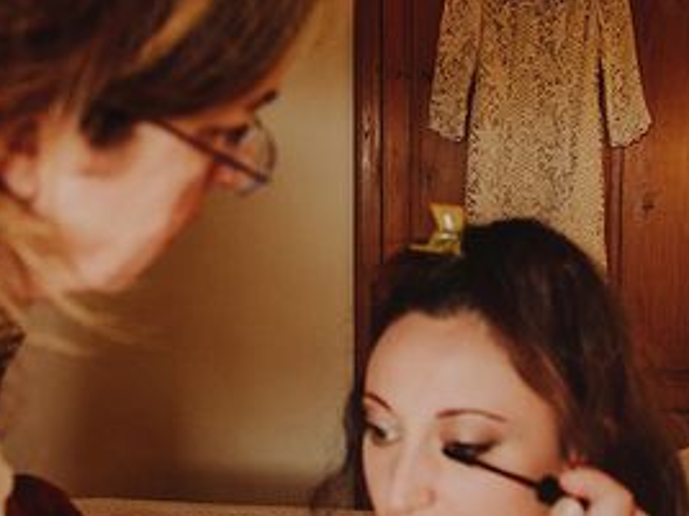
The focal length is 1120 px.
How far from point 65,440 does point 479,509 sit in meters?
3.23

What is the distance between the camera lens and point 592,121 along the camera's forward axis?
12.2 ft

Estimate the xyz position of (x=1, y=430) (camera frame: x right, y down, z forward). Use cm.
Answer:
(-30, 15, 99)

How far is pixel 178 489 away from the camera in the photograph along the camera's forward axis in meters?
4.12

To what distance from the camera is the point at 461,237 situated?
1.34 m

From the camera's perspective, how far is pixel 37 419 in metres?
4.24

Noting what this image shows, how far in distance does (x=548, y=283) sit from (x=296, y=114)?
2754mm

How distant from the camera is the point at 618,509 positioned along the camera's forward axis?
2.77 feet

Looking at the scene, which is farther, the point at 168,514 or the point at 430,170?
the point at 430,170

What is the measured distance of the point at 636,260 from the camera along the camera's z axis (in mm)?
3736

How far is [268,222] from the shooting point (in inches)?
158

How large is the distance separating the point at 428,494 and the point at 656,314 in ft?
8.76

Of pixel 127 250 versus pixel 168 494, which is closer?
pixel 127 250

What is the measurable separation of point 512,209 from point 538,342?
251 centimetres

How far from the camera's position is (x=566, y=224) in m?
3.70

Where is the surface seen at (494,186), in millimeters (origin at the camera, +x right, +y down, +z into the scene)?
(505, -238, 3736)

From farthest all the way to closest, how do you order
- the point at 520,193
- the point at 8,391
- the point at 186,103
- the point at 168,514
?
the point at 520,193
the point at 168,514
the point at 8,391
the point at 186,103

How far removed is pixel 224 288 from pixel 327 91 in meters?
0.79

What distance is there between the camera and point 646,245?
3.73 meters

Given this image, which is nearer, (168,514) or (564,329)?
(564,329)

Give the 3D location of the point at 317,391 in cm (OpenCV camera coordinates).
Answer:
(-9, 48, 404)

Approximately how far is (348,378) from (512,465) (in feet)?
9.21

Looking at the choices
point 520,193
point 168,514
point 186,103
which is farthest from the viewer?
point 520,193
